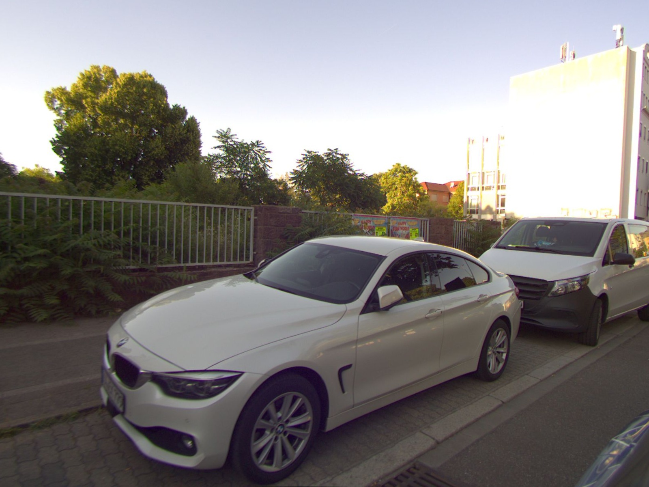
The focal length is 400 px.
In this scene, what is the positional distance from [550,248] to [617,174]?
49.7 metres

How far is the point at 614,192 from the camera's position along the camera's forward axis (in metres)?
46.7

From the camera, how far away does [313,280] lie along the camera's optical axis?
176 inches

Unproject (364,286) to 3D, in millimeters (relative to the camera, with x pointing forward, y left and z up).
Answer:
(5144, -500, -523)

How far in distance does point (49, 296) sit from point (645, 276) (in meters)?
9.24

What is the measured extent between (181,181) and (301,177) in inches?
369

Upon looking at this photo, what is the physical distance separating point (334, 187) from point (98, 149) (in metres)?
32.8

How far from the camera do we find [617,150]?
46.4 m

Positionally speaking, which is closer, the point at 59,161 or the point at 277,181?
the point at 277,181

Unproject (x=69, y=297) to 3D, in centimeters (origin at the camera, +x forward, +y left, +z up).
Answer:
(540, 353, -72)

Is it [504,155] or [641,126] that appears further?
[504,155]

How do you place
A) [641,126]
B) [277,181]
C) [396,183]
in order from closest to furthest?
1. [277,181]
2. [641,126]
3. [396,183]

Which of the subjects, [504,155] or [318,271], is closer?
[318,271]

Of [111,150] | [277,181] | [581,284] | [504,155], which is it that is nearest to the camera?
[581,284]

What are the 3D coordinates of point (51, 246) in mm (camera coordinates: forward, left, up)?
(5223, 3683, -44)

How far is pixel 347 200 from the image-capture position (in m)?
22.0

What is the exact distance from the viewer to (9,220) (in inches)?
223

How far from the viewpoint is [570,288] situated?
5.80 meters

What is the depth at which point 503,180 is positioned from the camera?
210 feet

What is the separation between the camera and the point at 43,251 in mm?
4690

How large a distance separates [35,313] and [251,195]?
18644 mm

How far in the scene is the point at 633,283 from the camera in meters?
6.81

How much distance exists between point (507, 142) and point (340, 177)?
51.0m
